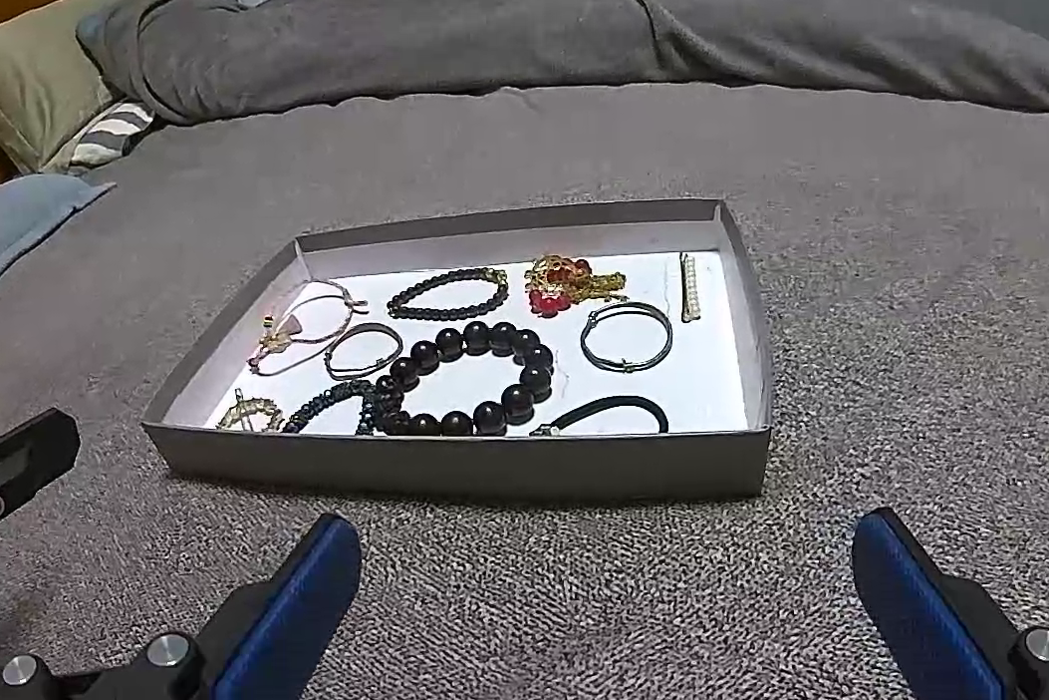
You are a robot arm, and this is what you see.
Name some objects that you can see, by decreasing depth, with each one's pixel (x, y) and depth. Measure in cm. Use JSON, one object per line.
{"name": "gray shallow box", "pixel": [689, 257], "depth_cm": 36.0}
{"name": "red gold jewelry", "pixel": [555, 283], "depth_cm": 35.3}
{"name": "black bead bracelet", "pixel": [367, 391], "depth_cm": 30.0}
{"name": "gold hair clip", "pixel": [236, 417], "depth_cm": 28.9}
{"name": "black bead bracelet", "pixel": [518, 402], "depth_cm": 27.1}

